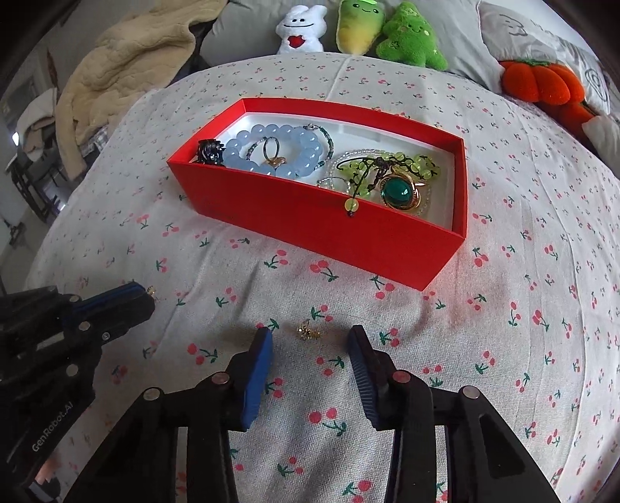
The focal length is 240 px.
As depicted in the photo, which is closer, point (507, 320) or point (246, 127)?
point (507, 320)

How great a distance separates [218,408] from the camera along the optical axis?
61 mm

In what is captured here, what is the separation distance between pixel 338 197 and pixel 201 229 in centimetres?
11.1

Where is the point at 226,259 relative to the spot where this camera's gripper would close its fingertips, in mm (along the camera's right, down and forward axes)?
(-55, -45, 16)

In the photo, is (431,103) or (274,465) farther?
(431,103)

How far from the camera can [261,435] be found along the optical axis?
9.5 centimetres

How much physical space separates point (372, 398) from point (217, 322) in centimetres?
9.3

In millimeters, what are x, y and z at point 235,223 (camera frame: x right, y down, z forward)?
(-52, -34, 157)

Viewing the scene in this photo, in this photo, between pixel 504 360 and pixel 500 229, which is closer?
pixel 504 360

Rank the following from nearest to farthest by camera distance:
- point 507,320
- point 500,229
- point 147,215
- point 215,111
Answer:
point 507,320 → point 500,229 → point 147,215 → point 215,111

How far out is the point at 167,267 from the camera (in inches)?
5.65

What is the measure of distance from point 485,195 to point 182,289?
0.796 ft

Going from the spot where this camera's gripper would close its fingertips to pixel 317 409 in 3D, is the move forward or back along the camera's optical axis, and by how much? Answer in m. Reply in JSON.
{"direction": "back", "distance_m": 0.029}

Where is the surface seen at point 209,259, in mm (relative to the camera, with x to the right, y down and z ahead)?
(-66, -8, 146)

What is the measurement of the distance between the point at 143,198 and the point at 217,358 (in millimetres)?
178

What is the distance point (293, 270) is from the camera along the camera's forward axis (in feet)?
0.460

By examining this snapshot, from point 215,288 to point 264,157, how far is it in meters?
0.091

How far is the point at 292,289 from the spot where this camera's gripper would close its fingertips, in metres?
0.029

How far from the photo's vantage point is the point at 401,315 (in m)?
0.121

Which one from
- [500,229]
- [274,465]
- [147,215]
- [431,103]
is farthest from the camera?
[431,103]

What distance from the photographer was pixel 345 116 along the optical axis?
0.469 feet

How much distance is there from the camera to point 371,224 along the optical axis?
10.3 cm

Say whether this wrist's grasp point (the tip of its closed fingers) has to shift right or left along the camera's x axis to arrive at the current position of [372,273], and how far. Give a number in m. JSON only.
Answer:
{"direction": "right", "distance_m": 0.035}

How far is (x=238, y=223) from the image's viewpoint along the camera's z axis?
0.155 m

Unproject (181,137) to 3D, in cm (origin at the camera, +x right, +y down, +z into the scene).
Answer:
(-16.7, -17.4, 24.0)

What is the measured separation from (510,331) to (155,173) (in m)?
0.340

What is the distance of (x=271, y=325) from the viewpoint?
4.91 inches
